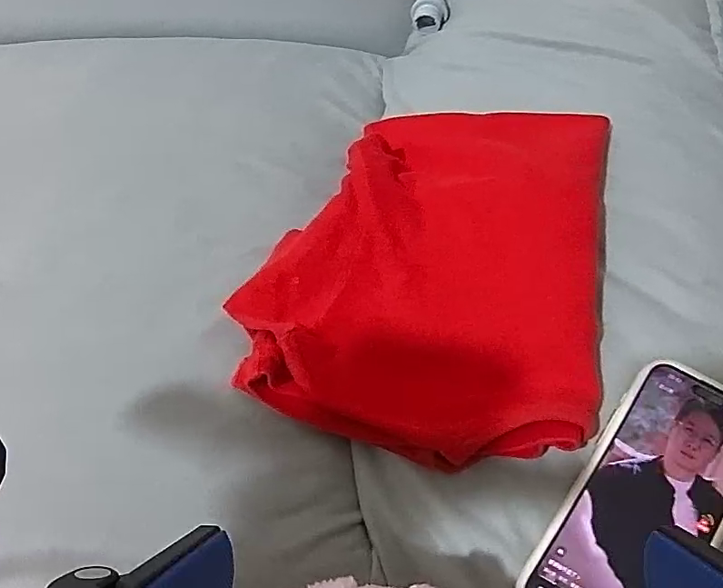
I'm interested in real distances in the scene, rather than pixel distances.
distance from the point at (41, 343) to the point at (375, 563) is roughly 9 inches
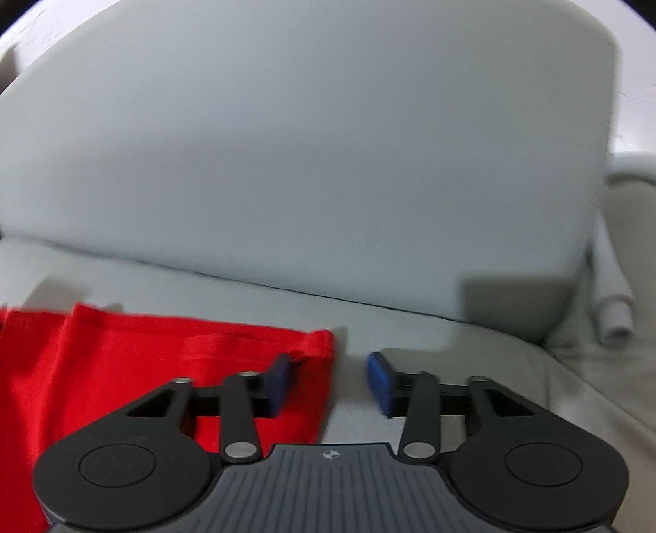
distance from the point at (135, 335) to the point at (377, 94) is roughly 9 inches
